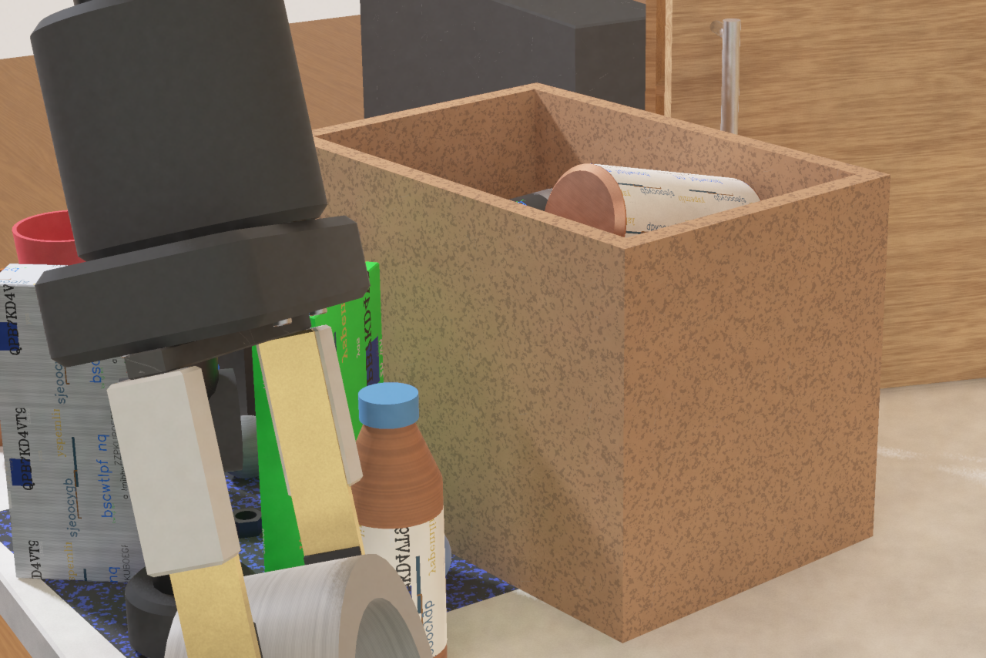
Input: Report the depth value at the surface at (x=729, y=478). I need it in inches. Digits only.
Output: 46.0
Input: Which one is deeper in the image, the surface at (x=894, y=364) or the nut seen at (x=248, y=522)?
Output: surface at (x=894, y=364)
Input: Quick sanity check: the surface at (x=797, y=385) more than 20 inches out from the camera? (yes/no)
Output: yes
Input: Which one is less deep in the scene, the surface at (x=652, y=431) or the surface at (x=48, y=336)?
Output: surface at (x=48, y=336)
